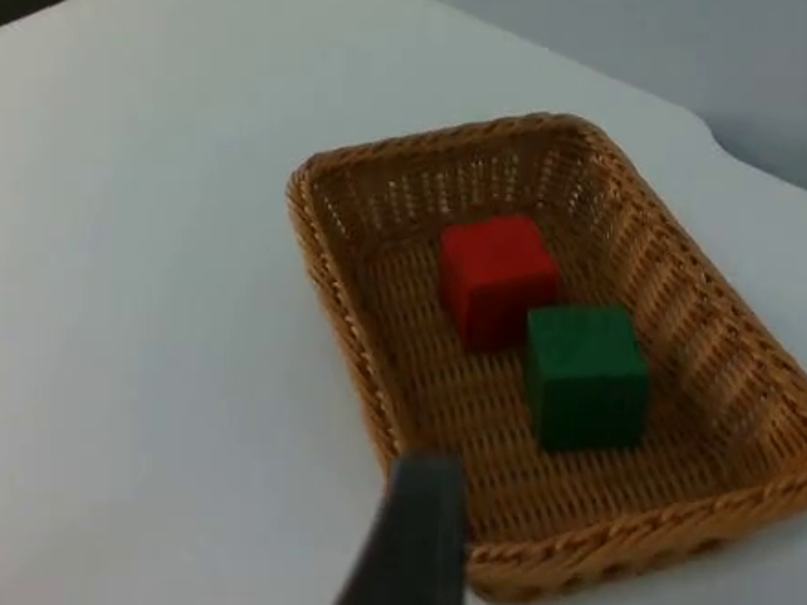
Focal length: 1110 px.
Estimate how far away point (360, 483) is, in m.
0.545
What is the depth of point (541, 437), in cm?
53.7
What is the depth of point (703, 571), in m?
0.503
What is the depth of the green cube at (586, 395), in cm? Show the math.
Physical size ≈ 6.7 cm
Edge pixels: (586, 308), (586, 448)
Size in the image = 448 - 308 = 140 px
Depth = focal length * physical size / size in the image = 1110 * 6.7 / 140 = 53.1 cm
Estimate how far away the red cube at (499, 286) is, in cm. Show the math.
Physical size ≈ 6.7 cm
Edge pixels: (487, 221), (511, 345)
Size in the image = sqrt((511 - 487)^2 + (345 - 221)^2) = 126 px
Depth = focal length * physical size / size in the image = 1110 * 6.7 / 126 = 59.0 cm
